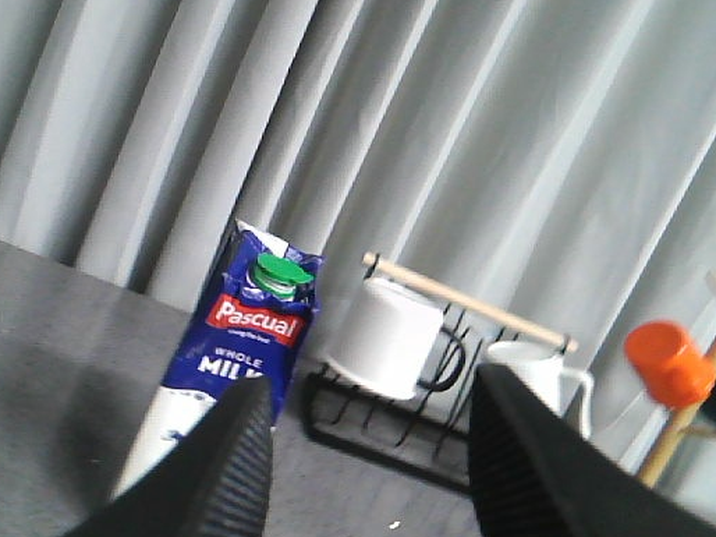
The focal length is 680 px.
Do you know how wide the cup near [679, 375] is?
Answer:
approx. 2.6in
